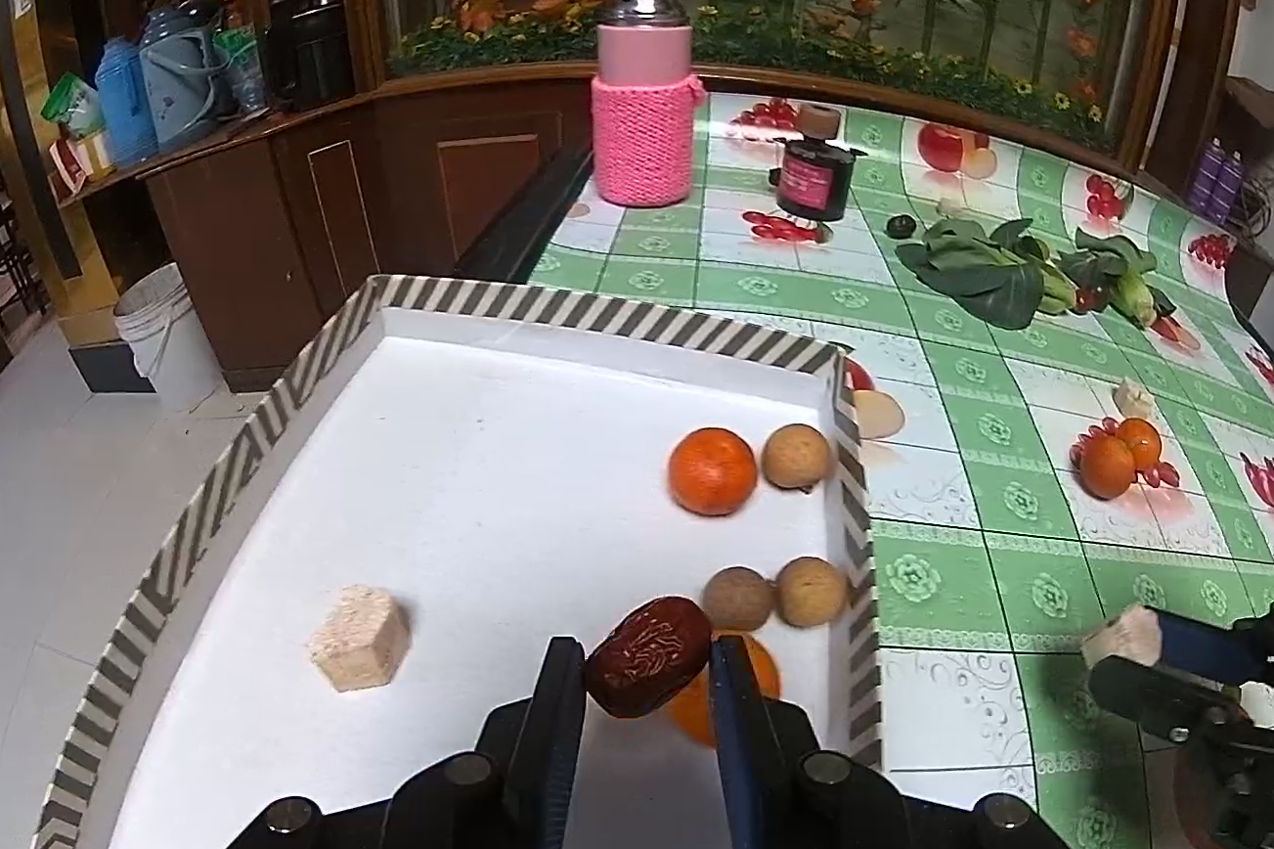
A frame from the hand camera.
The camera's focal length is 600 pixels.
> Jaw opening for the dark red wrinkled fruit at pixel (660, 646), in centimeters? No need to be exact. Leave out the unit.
2
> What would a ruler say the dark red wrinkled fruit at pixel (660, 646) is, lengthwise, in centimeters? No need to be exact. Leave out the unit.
3
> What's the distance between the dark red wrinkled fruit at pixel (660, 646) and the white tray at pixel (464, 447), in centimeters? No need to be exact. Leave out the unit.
15
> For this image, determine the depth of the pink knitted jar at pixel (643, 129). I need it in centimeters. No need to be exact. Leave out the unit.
38
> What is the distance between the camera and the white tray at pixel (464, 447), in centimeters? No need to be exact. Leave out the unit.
24
